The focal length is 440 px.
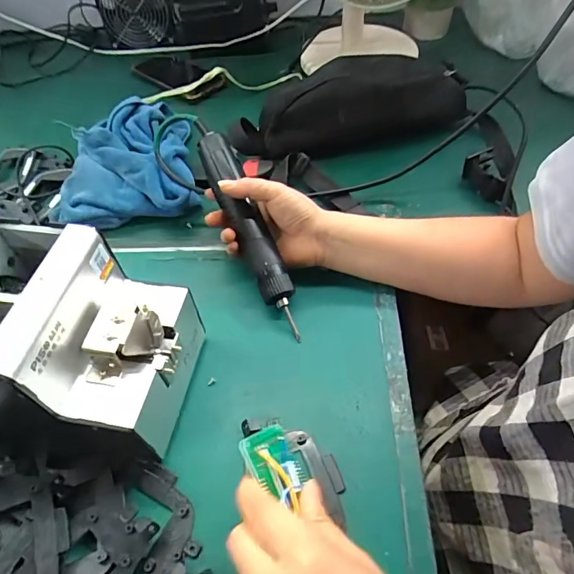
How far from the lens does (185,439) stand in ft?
1.22

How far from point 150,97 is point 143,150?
19.6cm

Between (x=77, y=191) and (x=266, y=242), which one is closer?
(x=266, y=242)

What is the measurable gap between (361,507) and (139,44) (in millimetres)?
866

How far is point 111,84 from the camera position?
748 mm

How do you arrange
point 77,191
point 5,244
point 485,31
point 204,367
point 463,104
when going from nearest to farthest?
1. point 5,244
2. point 204,367
3. point 77,191
4. point 463,104
5. point 485,31

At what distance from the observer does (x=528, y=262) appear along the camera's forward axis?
0.43 meters

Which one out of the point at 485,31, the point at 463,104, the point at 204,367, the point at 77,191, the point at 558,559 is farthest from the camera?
the point at 485,31

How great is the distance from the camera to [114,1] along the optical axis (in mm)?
793

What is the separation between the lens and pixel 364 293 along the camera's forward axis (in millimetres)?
459

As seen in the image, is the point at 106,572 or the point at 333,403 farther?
the point at 333,403

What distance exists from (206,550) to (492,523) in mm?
238

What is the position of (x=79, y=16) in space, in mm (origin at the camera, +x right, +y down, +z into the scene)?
(-398, -521, 849)

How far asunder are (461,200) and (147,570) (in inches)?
19.38

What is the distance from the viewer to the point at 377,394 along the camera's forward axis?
393 millimetres

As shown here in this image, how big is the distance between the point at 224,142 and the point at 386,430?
33.2 cm

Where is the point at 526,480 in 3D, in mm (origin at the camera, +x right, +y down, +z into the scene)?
(183, 148, 338)

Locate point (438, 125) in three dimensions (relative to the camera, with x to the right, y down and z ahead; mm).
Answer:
(207, -221, 604)

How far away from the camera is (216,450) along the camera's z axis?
0.37m

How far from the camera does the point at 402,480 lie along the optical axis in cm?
34.5

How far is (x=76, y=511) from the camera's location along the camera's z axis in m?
0.33

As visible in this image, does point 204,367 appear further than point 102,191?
No

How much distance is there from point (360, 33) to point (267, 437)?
2.273 ft
